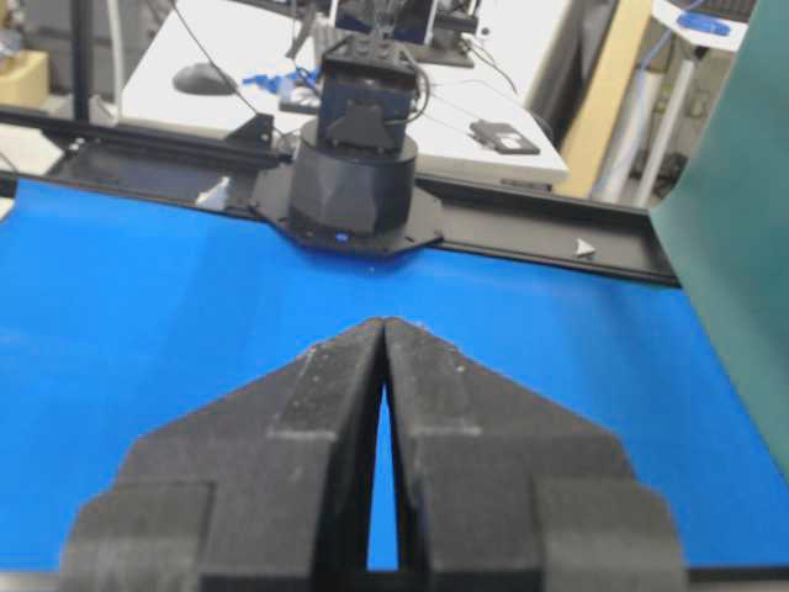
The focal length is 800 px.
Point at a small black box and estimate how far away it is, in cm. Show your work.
Position in the image: (502, 136)
Opposite edges: (470, 133), (532, 142)
Size in the image = √((532 - 470)² + (142 - 133)²) = 63 px
Actual size ≈ 9.5 cm
Distance from the camera = focal length · actual size / size in the image = 800 · 9.5 / 63 = 120.6 cm
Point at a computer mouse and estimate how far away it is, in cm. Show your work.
Position in the image: (204, 80)
Opposite edges: (173, 78), (232, 78)
Size in the image = 232 - 173 = 59 px
Actual size ≈ 8.7 cm
Distance from the camera = focal length · actual size / size in the image = 800 · 8.7 / 59 = 118.0 cm
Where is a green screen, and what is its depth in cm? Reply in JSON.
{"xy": [735, 233], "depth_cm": 75.3}
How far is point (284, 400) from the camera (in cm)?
10.4
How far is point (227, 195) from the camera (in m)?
0.811
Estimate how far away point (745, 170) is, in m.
0.752
